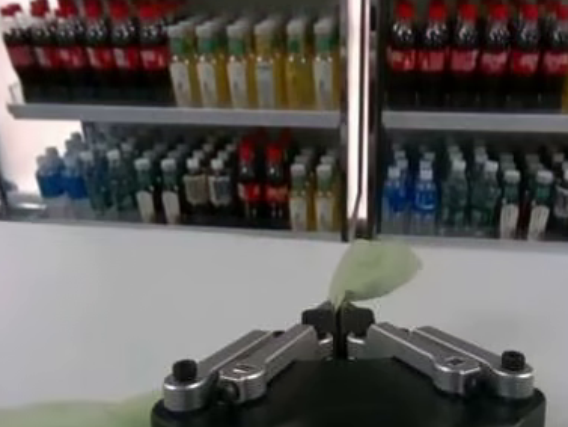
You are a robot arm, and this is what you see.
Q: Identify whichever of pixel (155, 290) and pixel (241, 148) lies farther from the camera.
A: The more distant is pixel (241, 148).
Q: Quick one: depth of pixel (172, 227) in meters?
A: The depth is 1.45 meters.
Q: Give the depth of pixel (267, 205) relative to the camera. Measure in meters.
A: Roughly 1.39 meters.
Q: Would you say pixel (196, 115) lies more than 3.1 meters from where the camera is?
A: no
